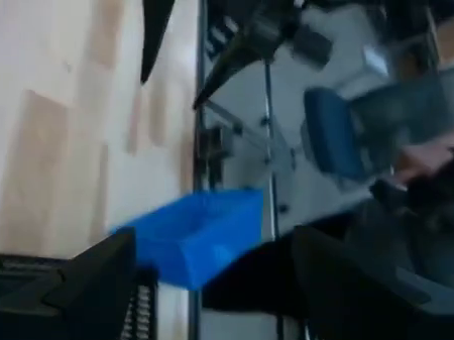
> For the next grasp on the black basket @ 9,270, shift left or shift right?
left
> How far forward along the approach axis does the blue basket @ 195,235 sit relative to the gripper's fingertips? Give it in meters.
0.17m
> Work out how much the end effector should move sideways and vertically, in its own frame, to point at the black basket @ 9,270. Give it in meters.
left 0.14m, down 0.09m
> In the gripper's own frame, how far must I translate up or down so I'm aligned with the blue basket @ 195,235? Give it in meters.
down 0.09m
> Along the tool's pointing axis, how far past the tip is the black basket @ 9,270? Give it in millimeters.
109mm
